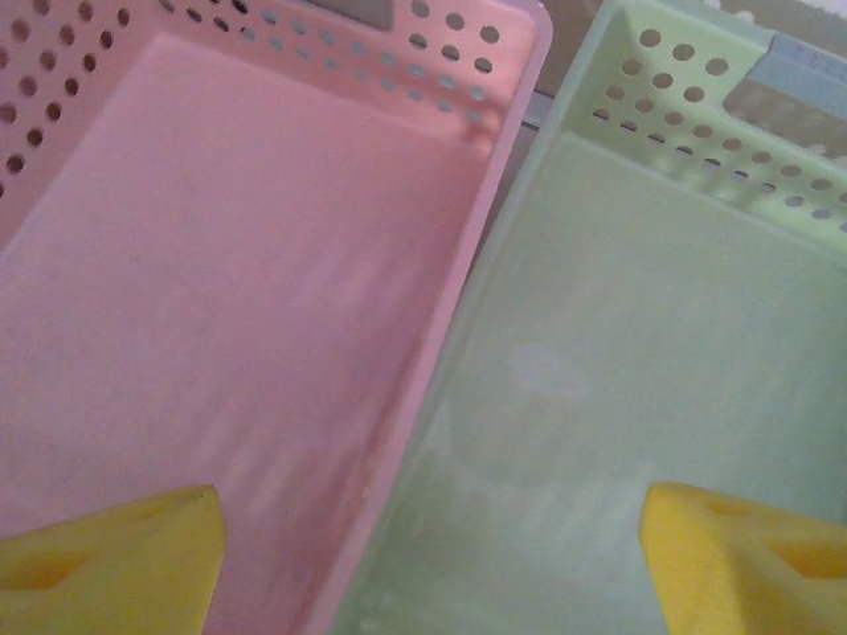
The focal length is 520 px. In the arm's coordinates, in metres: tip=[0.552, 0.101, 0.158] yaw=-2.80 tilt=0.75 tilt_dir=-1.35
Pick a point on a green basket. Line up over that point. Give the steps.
Green basket: pixel (635, 398)
Going straight down, the gripper lands at: (398, 490)
Gap right in the image ~ 0.108 m
Gap up in the image ~ 0.038 m
Image right, in the arm's axes = (cos(yaw), sin(yaw)) = (cos(-2.80), sin(-2.80)) = (-0.942, -0.335)
Image up, in the arm's axes = (-sin(yaw), cos(yaw)) = (0.335, -0.942)
Move = gap right * image right + gap up * image up = 0.108 * (-0.942, -0.335) + 0.038 * (0.335, -0.942) = (-0.089, -0.072) m
Goal = tip + move = (0.552, 0.101) + (-0.089, -0.072) = (0.463, 0.029) m
Distance to move = sqrt((-0.089)**2 + (-0.072)**2) = 0.114 m
Lined up before moving (within 0.02 m)? 0.114 >= 0.02, so no
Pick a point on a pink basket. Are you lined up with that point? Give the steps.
Pink basket: pixel (200, 293)
Going straight down, the gripper lands at: (398, 490)
Gap right in the image ~ -0.089 m
Gap up in the image ~ 0.086 m
Image right, in the arm's axes = (cos(yaw), sin(yaw)) = (cos(-2.80), sin(-2.80)) = (-0.942, -0.335)
Image up, in the arm's axes = (-sin(yaw), cos(yaw)) = (0.335, -0.942)
Move = gap right * image right + gap up * image up = -0.089 * (-0.942, -0.335) + 0.086 * (0.335, -0.942) = (0.113, -0.051) m
Goal = tip + move = (0.552, 0.101) + (0.113, -0.051) = (0.665, 0.050) m
Distance to move = sqrt(0.113**2 + (-0.051)**2) = 0.124 m
Lined up (within 0.02 m)? 0.124 >= 0.02, so no
